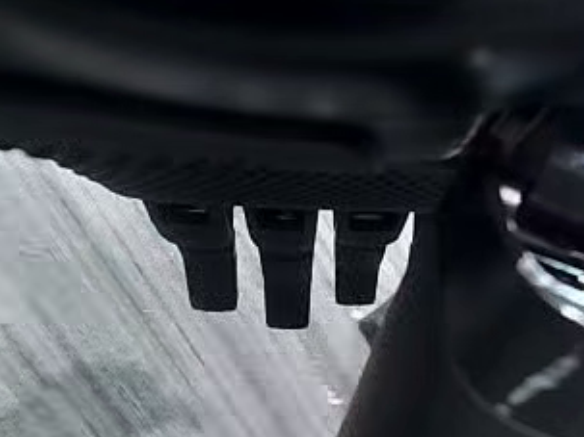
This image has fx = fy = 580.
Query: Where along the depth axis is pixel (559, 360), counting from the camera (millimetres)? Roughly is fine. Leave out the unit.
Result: 59
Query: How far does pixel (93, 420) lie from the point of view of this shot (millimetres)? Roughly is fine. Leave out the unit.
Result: 579
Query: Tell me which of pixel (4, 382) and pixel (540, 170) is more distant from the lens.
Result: pixel (4, 382)
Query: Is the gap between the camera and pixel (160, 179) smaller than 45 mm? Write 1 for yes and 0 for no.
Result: 0
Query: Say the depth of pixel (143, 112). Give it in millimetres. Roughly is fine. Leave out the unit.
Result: 65
